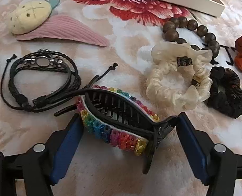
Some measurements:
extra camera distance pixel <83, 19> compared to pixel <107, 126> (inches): 4.0
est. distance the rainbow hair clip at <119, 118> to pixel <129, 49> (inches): 4.0
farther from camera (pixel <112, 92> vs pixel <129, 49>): pixel <129, 49>
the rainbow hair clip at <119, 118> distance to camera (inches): 4.3
